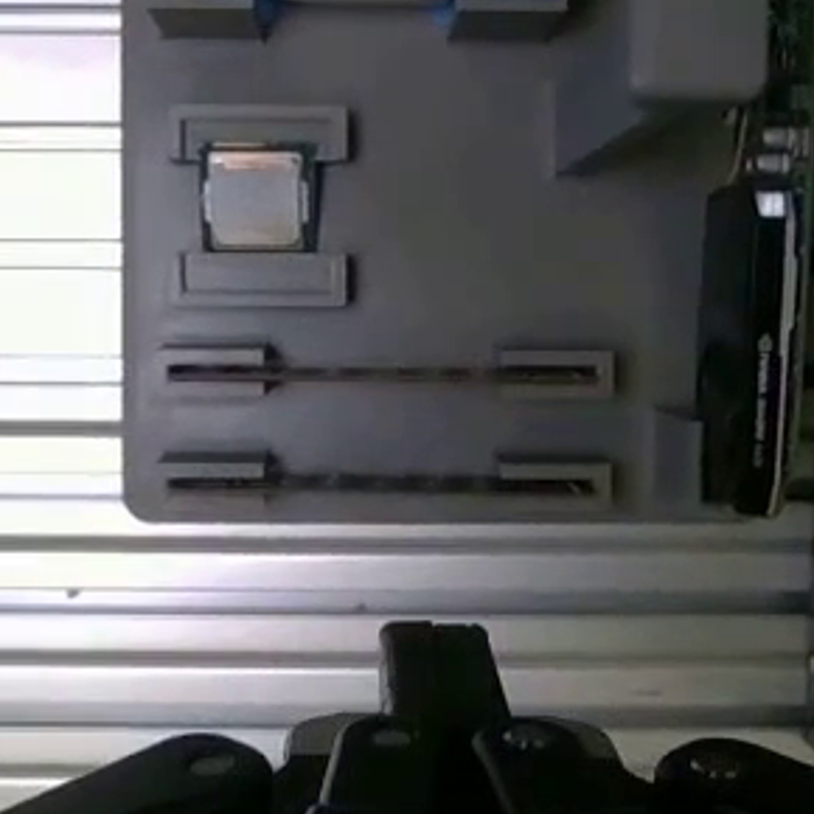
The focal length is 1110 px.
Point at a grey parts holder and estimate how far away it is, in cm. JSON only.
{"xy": [470, 352], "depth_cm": 36.9}
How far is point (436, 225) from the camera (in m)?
0.367
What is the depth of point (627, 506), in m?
0.374
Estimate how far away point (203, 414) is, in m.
0.367
